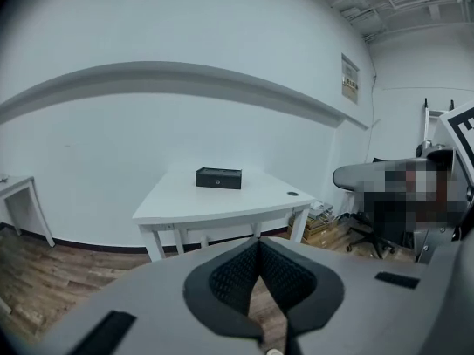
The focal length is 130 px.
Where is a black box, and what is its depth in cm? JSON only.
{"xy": [218, 179], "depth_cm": 68.3}
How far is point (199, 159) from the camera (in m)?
0.973
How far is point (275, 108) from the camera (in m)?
1.127
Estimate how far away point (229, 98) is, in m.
0.946
